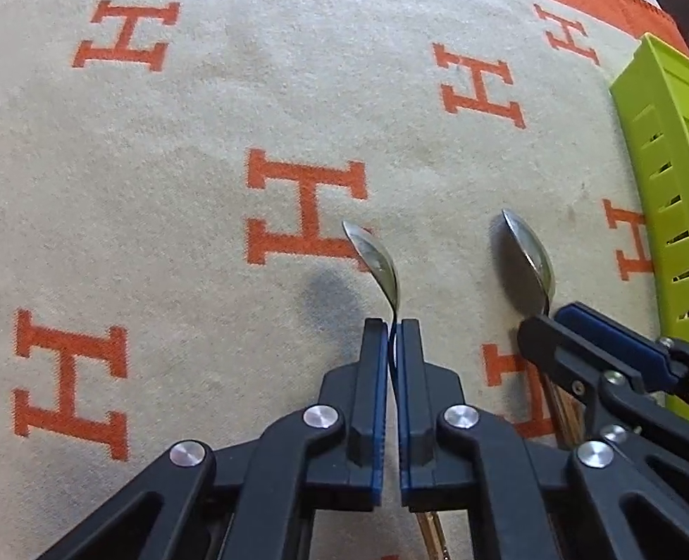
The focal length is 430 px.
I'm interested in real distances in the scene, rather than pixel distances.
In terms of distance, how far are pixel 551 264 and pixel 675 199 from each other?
0.285 feet

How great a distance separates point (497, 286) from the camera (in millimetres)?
167

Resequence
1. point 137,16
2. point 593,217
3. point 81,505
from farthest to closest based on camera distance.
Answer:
point 593,217 → point 137,16 → point 81,505

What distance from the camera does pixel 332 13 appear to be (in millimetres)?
182

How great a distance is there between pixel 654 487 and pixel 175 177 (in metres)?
0.164

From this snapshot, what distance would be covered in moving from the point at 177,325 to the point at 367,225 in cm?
7.7

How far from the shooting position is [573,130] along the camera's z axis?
0.201m

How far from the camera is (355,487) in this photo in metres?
0.072

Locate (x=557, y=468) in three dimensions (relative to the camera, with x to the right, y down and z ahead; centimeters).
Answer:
(3.8, 3.7, 6.9)

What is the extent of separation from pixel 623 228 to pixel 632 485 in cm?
18.0

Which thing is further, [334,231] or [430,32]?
[430,32]

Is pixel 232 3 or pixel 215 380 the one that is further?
pixel 232 3

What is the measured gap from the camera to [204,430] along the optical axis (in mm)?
131

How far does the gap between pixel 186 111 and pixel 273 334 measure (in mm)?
92

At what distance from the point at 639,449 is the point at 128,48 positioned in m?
0.225

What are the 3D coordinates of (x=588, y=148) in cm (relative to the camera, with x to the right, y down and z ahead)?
(13.2, -6.8, 20.0)

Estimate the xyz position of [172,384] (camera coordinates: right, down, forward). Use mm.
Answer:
(-57, 36, 132)

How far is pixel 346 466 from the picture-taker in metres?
0.076

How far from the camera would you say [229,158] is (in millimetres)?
153

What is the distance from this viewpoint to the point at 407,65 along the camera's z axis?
184 mm

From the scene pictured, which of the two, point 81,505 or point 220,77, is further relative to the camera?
point 220,77

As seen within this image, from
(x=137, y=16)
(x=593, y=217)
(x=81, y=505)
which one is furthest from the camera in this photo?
(x=593, y=217)

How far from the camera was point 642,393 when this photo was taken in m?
0.110
